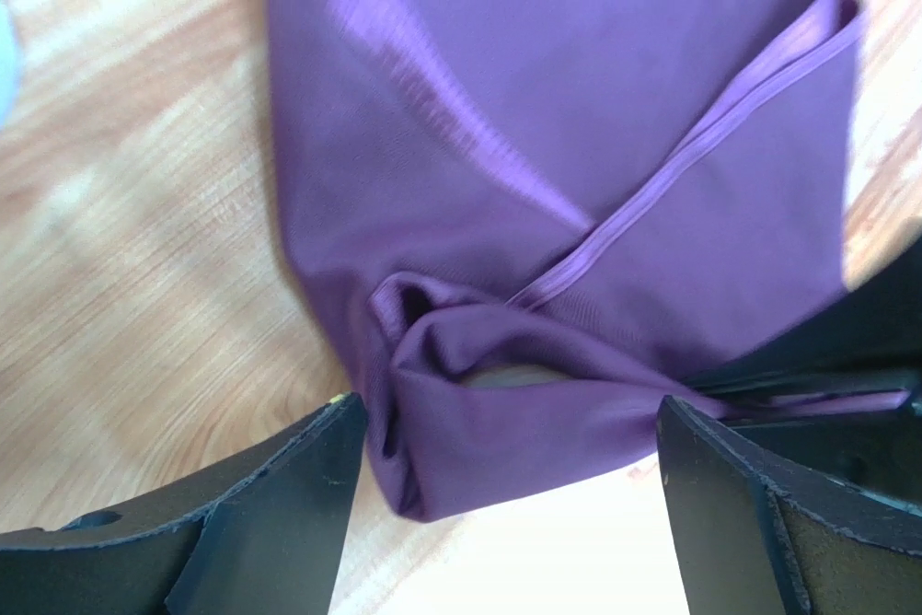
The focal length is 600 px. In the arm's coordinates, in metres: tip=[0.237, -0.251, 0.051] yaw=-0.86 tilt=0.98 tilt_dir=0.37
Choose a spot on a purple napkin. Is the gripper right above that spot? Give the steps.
Purple napkin: pixel (469, 125)
Spot straight below the gripper: (472, 404)
Error right in the image ≈ 0.005 m
Error up in the image ≈ 0.087 m
Image right, in the arm's axes = (cos(yaw), sin(yaw)) = (cos(-0.86), sin(-0.86)) = (0.652, -0.758)
Image up, in the arm's axes = (-sin(yaw), cos(yaw)) = (0.758, 0.652)
Move = error right × image right + error up × image up = 0.005 × (0.652, -0.758) + 0.087 × (0.758, 0.652) = (0.069, 0.053) m
Target = tip + move = (0.237, -0.251) + (0.069, 0.053) = (0.306, -0.198) m
Distance to move = √(0.069² + 0.053²) = 0.087 m
Lined up (within 0.02 m)? 0.087 ≥ 0.02, so no
